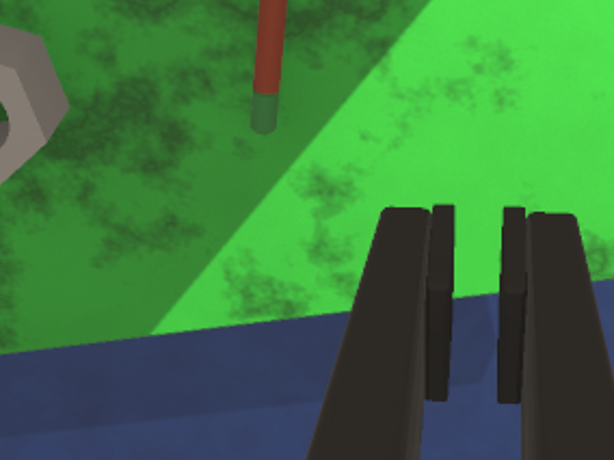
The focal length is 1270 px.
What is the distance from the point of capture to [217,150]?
364mm

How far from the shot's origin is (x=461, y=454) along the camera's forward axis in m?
1.49

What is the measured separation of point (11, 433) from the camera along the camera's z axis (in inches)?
61.60

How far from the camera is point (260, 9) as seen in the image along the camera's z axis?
1.086 feet

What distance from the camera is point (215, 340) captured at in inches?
56.84

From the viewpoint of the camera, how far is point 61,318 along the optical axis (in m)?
0.41

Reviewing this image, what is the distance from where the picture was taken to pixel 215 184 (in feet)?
1.22
